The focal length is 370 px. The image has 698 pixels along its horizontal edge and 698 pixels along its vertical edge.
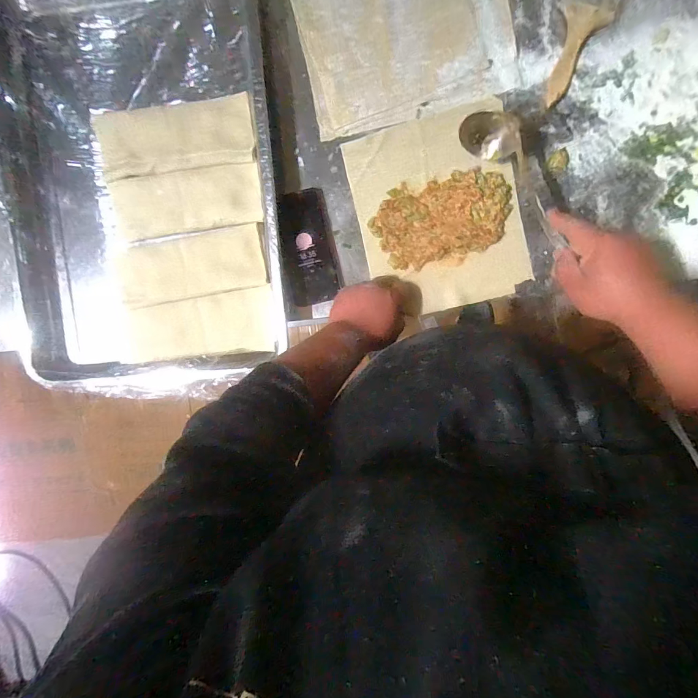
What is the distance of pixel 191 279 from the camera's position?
1.837 ft

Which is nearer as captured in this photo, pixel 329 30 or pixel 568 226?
pixel 568 226

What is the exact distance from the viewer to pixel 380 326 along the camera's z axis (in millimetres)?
483

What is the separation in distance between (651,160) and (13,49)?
90.7 centimetres

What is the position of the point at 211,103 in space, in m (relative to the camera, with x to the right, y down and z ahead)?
(-0.193, -0.345, 0.525)

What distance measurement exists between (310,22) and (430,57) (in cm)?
17.9

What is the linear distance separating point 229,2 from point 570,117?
0.49m

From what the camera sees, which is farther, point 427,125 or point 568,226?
point 427,125

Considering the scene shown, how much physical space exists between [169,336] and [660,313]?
602mm

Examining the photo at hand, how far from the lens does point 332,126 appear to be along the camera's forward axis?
54.6 cm

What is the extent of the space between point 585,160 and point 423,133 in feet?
0.76

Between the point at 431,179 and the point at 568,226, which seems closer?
the point at 568,226

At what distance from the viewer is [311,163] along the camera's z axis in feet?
1.81

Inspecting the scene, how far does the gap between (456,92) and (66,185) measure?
0.60 meters

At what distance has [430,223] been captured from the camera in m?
0.54

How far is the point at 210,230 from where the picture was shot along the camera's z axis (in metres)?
0.56

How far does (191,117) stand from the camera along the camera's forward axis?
53.1 cm

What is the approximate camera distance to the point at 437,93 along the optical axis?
20.86 inches

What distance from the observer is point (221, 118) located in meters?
0.53

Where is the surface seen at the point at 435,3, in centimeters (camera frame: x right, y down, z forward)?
(12.0, -47.8, 51.7)

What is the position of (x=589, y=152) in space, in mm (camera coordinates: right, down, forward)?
(340, -278, 527)
